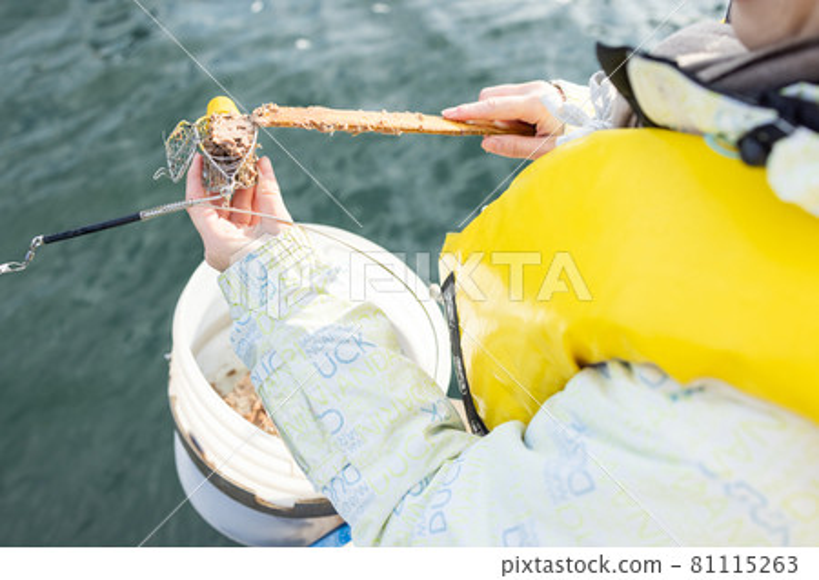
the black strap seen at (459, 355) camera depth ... 759 mm
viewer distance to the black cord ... 695 mm
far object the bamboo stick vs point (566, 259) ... the bamboo stick
